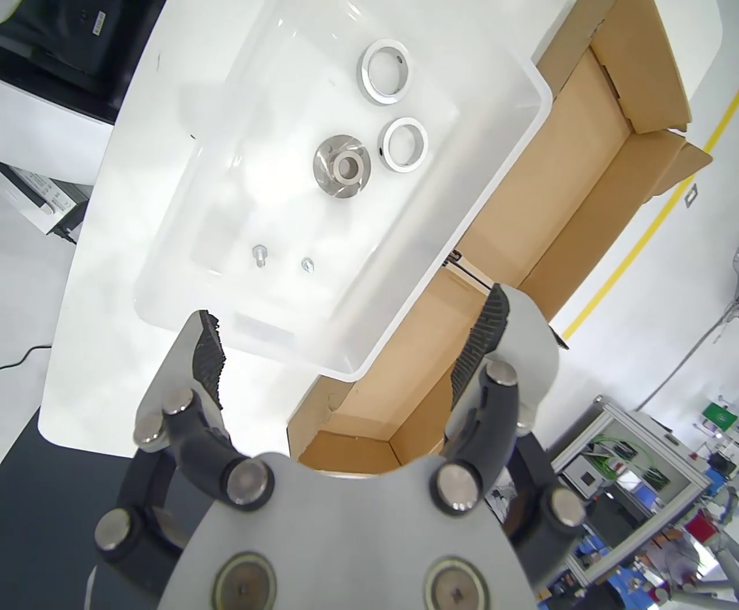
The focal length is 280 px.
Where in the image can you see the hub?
(341, 165)

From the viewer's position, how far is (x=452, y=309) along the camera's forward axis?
0.400 metres

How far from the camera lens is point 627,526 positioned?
2098 millimetres

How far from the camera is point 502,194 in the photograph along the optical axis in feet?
1.095

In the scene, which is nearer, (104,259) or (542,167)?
(104,259)

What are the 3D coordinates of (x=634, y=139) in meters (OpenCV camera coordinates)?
(0.397, -0.221, 0.349)

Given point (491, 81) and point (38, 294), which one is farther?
point (38, 294)

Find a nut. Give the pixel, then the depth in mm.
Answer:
(306,263), 301 mm

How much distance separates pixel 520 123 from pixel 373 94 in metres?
0.127

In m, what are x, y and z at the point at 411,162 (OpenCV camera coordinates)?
(0.060, -0.139, 0.282)

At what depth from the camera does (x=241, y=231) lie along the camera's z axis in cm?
27.1

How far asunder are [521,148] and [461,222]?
73 mm

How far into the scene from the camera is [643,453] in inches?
77.21

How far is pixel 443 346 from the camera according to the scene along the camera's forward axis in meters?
0.434

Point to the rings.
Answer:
(385, 70)

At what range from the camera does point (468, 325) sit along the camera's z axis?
0.428 meters

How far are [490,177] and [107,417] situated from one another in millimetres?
479

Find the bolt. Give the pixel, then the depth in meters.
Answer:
(260, 253), 0.282 meters

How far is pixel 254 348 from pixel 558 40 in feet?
1.393

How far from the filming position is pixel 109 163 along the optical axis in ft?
0.708

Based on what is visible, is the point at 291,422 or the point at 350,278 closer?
the point at 350,278
